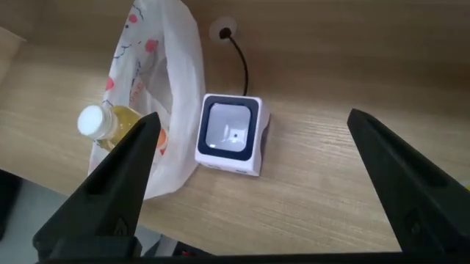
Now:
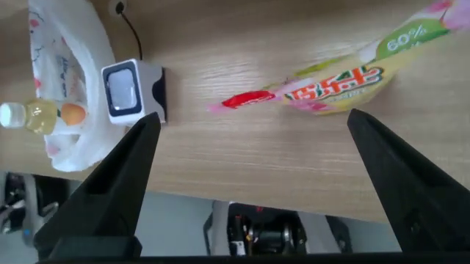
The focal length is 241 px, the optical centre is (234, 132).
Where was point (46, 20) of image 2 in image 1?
[145, 19]
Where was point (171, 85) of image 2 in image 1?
[274, 136]
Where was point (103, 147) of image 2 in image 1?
[167, 181]
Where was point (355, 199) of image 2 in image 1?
out of view
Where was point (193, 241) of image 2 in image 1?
out of view
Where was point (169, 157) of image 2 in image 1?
[251, 218]
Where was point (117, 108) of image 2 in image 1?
[211, 145]
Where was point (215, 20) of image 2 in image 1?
[347, 84]
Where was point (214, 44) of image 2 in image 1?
[341, 109]
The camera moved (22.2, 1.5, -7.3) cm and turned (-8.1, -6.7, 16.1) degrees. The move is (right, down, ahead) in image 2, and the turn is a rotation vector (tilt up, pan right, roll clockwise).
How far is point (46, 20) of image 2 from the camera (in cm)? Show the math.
In image 1: (145, 19)
Lens distortion: small
With the camera's turn undone = (145, 19) rotated by (8.1, 6.7, -16.1) degrees = (138, 8)
Disparity in x = 138 - 46 = 92 px
Pixels from centre = 138 - 234 = -96 px
Depth = (focal length * move right - pixels from centre * move ahead) / disparity = (241 * 22.2 - (-96) * (-7.3)) / 92 = (5350.2 - 700.8) / 92 = 4649.4 / 92 = 50.5 cm
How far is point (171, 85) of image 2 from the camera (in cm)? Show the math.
In image 1: (274, 136)
Lens distortion: small
With the camera's turn undone = (274, 136) rotated by (8.1, 6.7, -16.1) degrees = (299, 86)
Disparity in x = 299 - 171 = 128 px
Pixels from centre = 299 - 234 = 65 px
Depth = (focal length * move right - pixels from centre * move ahead) / disparity = (241 * 22.2 - 65 * (-7.3)) / 128 = (5350.2 - (-474.5)) / 128 = 5824.7 / 128 = 45.5 cm
